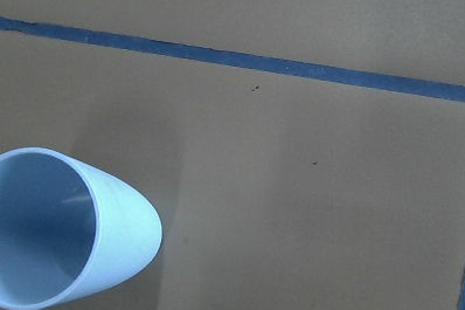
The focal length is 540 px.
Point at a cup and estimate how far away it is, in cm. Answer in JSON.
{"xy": [50, 231], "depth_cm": 32.9}
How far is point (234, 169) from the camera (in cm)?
35.6
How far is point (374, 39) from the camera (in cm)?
35.1
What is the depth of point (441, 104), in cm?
34.1
